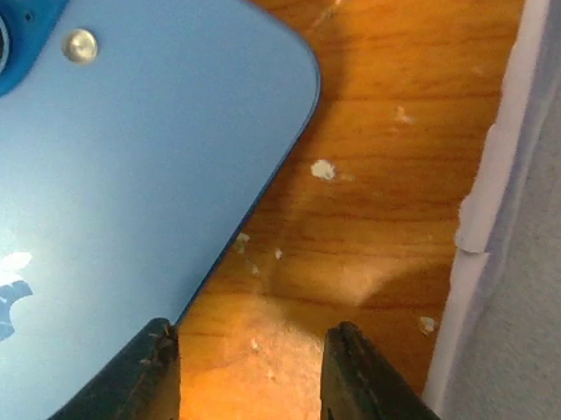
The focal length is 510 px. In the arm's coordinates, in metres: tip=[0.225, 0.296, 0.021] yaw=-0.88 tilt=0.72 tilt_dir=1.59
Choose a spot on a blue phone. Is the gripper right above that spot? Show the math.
Blue phone: at (74, 115)
Spot straight below the gripper: (290, 320)
Offset right in the image: about -0.022 m
Offset up in the image: about 0.043 m
Image right, in the arm's axes = (cos(yaw), sin(yaw)) = (cos(-0.88), sin(-0.88)) = (0.637, -0.771)
Image up, in the arm's axes = (-sin(yaw), cos(yaw)) = (0.771, 0.637)
Move = offset right * image right + offset up * image up = -0.022 * (0.637, -0.771) + 0.043 * (0.771, 0.637) = (0.019, 0.044) m
Goal = tip + move = (0.225, 0.296) + (0.019, 0.044) = (0.244, 0.340) m
Distance to move = sqrt(0.019^2 + 0.044^2) = 0.048 m
Lined up (within 0.02 m)? 0.048 >= 0.02, so no
